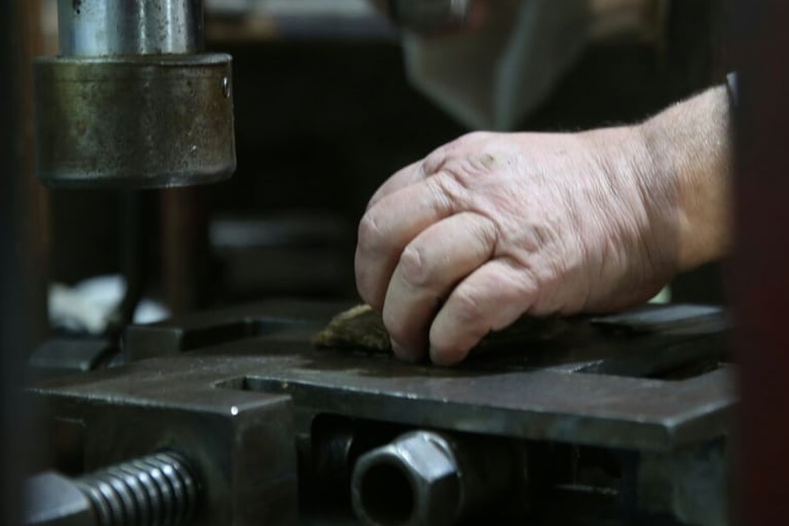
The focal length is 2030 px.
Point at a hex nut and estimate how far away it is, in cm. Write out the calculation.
Location: (409, 485)
Opposite edges: (353, 503), (459, 470)
Apparent size = √((459 - 353)² + (503 - 470)²) = 111 px
Actual size ≈ 4.8 cm
Depth = focal length · actual size / apparent size = 2030 · 4.8 / 111 = 87.8 cm
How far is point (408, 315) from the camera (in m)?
0.989
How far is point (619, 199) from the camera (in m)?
1.046
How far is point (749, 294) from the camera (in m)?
0.616
